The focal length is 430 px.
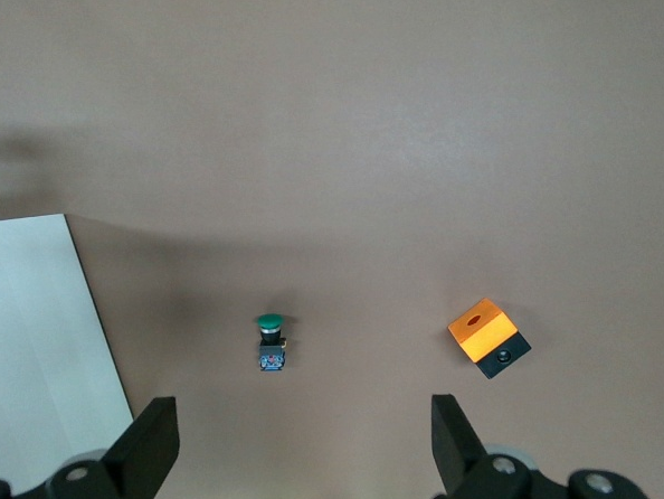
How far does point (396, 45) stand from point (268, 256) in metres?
0.345

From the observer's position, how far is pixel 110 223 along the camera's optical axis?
638mm

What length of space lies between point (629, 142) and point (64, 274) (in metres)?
0.810

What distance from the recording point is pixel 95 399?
606mm

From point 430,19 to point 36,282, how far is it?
62.1 cm

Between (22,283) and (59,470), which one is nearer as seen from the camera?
(59,470)

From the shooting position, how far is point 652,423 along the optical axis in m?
0.659

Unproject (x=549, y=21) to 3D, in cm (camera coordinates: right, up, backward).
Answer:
(29.1, 30.5, -57.0)

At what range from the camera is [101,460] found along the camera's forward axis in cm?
11.5

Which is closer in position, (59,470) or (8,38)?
(59,470)

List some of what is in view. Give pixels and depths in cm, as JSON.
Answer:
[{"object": "button", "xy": [271, 338], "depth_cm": 63.4}, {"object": "block", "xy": [489, 336], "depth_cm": 57.1}]

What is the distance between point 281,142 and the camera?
61.1cm

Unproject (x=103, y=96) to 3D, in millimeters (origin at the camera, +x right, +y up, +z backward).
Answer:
(-325, 217, -608)

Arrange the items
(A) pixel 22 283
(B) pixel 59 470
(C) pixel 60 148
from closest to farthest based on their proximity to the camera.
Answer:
1. (B) pixel 59 470
2. (A) pixel 22 283
3. (C) pixel 60 148

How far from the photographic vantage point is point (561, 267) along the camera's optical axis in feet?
2.050

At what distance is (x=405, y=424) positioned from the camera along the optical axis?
2.219 ft

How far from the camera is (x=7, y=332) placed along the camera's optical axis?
1.599 ft

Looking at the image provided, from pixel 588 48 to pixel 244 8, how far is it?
0.468 m
